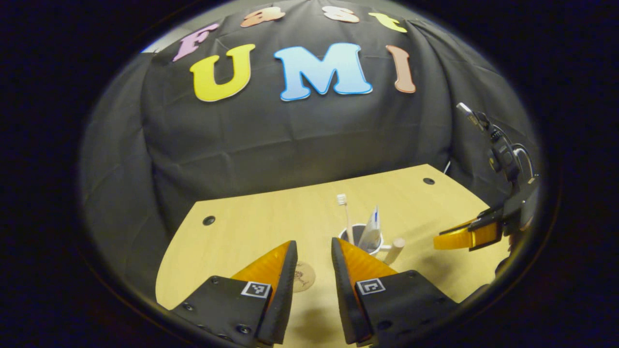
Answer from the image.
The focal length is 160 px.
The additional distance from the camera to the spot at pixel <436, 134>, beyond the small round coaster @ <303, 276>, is 16.5 inches.
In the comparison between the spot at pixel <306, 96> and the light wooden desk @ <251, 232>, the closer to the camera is the light wooden desk @ <251, 232>.
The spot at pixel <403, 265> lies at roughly 10.7 inches from the camera.
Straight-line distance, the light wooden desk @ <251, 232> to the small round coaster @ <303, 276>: 9.2 inches.
